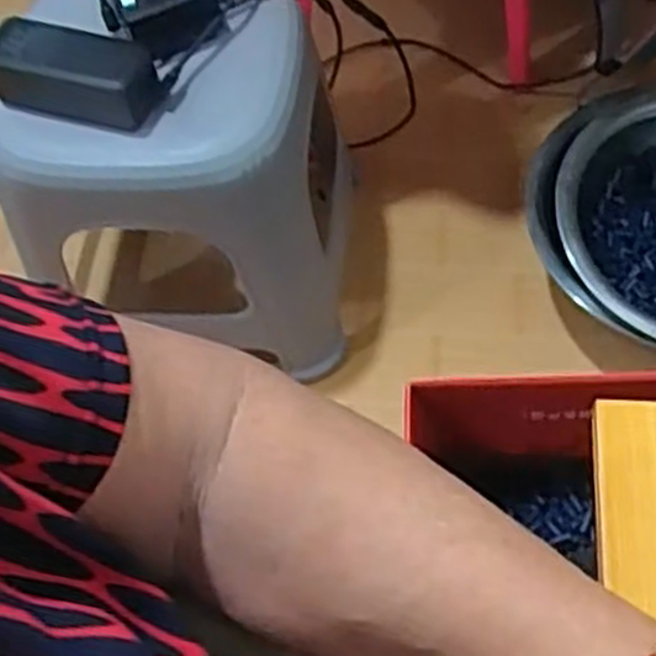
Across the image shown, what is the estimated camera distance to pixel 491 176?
1.132 m

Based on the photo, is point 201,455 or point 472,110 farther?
point 472,110

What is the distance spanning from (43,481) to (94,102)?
0.538 meters

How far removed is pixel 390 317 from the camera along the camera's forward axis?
3.483 feet

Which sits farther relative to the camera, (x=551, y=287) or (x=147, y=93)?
(x=551, y=287)

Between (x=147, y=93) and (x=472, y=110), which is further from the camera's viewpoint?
(x=472, y=110)

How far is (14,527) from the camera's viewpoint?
10.72 inches

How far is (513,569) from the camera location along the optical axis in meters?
0.305

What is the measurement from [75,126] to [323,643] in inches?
22.37

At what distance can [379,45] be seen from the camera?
1207 mm

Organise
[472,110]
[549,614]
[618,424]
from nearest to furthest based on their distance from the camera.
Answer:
[549,614] < [618,424] < [472,110]

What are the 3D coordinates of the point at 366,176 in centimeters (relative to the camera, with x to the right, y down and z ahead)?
(4.6, -17.9, 112.2)

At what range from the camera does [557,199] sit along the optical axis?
3.060 feet

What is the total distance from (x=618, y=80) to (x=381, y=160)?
11.72 inches

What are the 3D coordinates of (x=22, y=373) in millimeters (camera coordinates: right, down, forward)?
(-86, 13, 277)

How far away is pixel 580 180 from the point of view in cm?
94.7

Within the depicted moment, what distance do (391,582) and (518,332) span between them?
2.467 feet

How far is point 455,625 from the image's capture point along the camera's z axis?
0.983 feet

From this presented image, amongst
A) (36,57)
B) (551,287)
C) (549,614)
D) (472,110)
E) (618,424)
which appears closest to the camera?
(549,614)

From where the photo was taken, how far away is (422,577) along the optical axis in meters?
0.304

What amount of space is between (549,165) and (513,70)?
0.252 meters

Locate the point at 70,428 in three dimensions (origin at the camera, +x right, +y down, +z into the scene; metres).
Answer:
(-0.075, 0.029, 0.285)

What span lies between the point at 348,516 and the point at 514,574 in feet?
0.185
